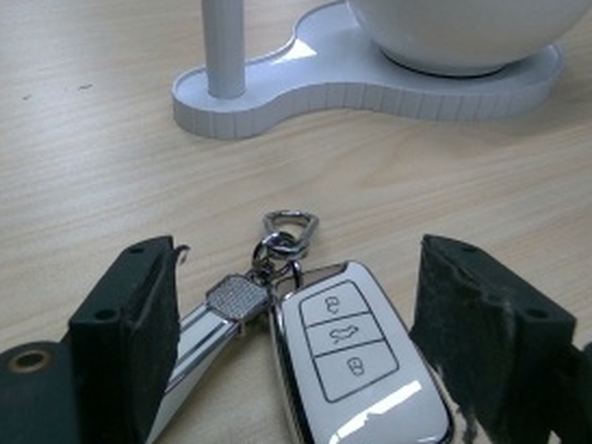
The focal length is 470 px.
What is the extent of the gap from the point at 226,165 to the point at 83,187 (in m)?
0.07

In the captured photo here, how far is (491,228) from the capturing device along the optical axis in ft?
0.66

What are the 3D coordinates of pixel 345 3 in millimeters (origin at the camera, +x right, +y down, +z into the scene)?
(37, -164, 361)

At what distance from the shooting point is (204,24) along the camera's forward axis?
226 millimetres

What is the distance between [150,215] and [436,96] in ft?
0.54

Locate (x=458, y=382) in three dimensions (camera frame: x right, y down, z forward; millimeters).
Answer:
(30, 30, 89)

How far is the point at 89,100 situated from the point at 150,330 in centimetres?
22.4

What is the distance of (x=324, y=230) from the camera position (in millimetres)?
193

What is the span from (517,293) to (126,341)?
0.203 feet

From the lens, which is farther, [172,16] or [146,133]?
[172,16]

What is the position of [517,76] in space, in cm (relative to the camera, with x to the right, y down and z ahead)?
(12.6, -8.3, 28.1)

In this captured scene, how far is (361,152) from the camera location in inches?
9.40

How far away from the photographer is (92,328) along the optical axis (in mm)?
66

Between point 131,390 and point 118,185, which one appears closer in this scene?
point 131,390

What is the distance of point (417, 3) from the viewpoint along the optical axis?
9.17 inches

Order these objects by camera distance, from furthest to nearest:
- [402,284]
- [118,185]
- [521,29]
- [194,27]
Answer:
[194,27] → [521,29] → [118,185] → [402,284]

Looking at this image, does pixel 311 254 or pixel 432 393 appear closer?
pixel 432 393

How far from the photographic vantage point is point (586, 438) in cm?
6.4

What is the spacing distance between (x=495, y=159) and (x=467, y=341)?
18.0cm

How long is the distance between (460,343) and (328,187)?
0.13 metres

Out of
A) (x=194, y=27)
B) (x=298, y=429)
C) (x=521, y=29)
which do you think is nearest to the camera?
(x=298, y=429)

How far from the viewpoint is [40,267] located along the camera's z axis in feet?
0.55

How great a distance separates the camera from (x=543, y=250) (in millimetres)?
195
